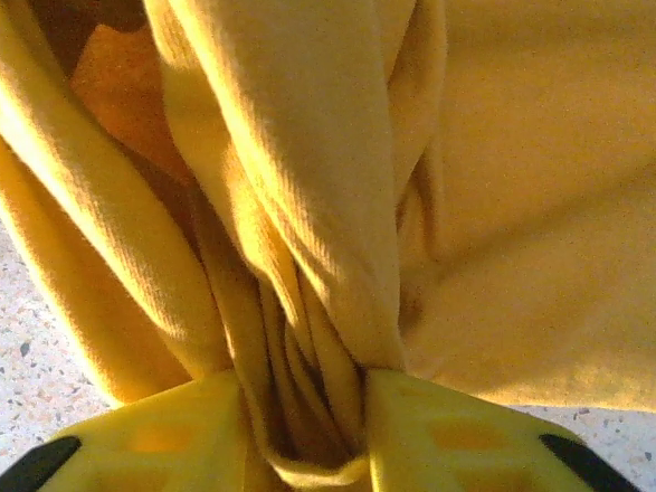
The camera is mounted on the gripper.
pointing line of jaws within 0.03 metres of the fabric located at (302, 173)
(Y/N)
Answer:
N
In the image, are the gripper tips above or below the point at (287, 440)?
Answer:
above
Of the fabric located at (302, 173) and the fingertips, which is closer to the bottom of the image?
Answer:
the fingertips
